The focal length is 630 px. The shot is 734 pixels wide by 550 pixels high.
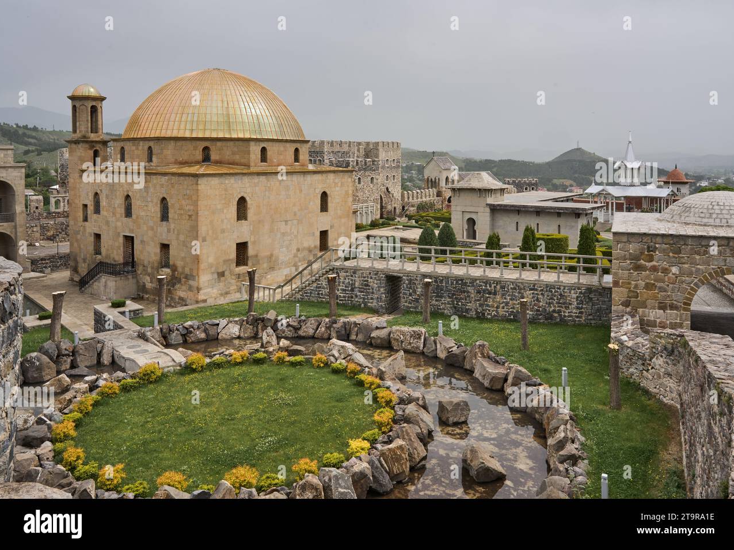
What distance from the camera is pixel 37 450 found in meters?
11.8

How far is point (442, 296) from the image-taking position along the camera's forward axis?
78.6 ft

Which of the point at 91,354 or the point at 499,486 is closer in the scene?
the point at 499,486

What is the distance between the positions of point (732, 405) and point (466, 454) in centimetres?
572

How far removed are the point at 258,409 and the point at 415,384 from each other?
5.03 m

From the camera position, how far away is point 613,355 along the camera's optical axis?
1347 centimetres

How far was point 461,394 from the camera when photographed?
16.8m

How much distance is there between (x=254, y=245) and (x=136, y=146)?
24.9 ft

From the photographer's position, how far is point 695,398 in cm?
1073

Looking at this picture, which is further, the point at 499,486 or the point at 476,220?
the point at 476,220

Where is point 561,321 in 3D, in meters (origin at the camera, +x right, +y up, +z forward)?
(6.80, -1.63, 21.90)

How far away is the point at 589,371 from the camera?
16.4m

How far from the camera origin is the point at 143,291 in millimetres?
27157

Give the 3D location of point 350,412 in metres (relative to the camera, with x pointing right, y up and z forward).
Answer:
(-0.38, -3.14, 14.26)

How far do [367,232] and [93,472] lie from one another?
134ft

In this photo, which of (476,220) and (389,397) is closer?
(389,397)

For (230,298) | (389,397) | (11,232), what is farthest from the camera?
(11,232)

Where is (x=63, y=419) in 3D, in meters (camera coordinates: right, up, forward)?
(-6.54, -3.11, 13.51)

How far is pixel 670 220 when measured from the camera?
17738 millimetres

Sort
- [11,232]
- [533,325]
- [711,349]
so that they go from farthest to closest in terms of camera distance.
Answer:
1. [11,232]
2. [533,325]
3. [711,349]

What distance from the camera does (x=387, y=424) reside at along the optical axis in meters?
13.3

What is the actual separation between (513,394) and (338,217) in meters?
17.9

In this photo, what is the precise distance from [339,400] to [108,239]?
1843 cm
